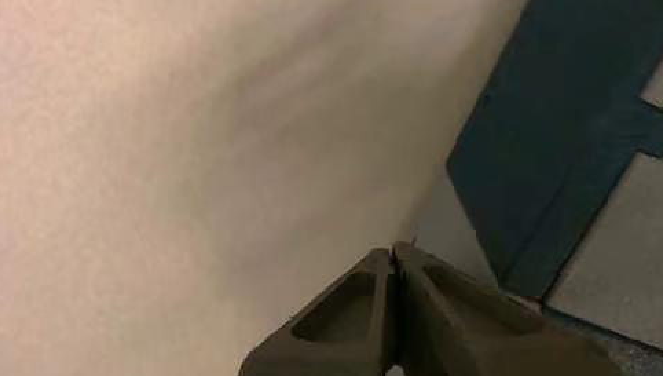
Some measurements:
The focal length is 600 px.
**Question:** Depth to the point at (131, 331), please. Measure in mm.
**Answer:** 236 mm.

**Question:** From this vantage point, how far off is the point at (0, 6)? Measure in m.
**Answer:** 0.191 m.

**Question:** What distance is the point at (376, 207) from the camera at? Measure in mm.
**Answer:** 214 mm.

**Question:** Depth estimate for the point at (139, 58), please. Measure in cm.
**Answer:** 19.6 cm.

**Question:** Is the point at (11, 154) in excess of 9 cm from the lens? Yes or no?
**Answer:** Yes.

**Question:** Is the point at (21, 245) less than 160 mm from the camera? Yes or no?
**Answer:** No.

